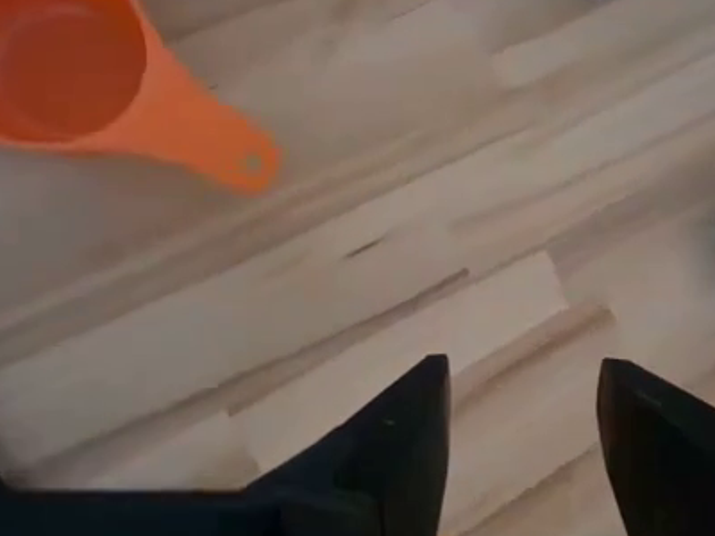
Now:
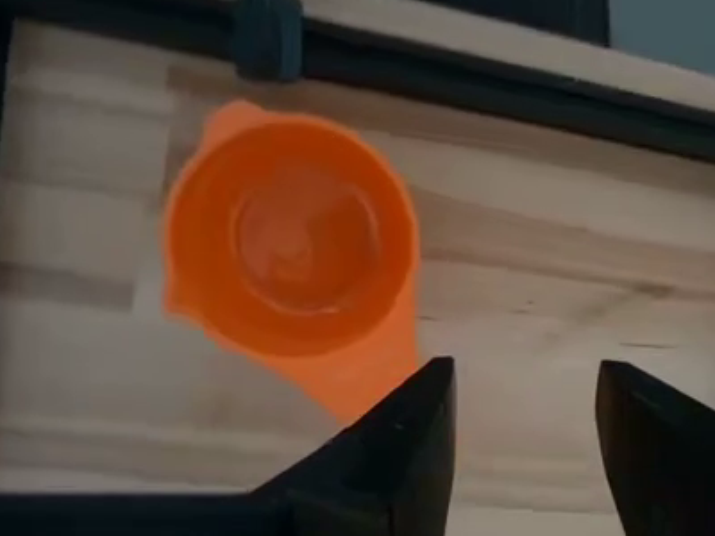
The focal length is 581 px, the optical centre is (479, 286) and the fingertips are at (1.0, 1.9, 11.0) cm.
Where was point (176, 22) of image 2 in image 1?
out of view
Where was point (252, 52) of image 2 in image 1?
out of view
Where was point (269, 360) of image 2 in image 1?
[77, 143]
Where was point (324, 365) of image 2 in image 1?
[128, 125]
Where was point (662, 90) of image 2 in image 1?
out of view
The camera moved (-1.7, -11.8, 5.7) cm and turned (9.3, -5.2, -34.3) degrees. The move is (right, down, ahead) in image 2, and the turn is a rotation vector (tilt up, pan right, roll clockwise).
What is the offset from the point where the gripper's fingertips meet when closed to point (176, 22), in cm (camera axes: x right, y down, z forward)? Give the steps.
In image 1: out of view, so can't triangulate
Estimated depth ≈ 21.2 cm
Right of the camera ≈ -11.2 cm
Down from the camera ≈ -9.8 cm
From the fingertips = (right, down, depth) - fingertips = (-11.2, -9.8, 21.2) - (1.0, 1.9, 11.0) = (-12.2, -11.7, 10.2) cm
Is that point where the fingertips would close? no
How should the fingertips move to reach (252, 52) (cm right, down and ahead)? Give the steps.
In image 1: out of view, so can't triangulate
Estimated depth ≈ 20.9 cm
Right of the camera = (x - centre x) · depth / focal length = (252 - 479) · 20.9 / 581 = -8.2 cm
Down from the camera = (y - centre y) · depth / focal length = (52 - 286) · 20.9 / 581 = -8.4 cm
From the fingertips = (right, down, depth) - fingertips = (-8.2, -8.4, 20.9) - (1.0, 1.9, 11.0) = (-9.2, -10.3, 9.9) cm
Is that point where the fingertips would close? no
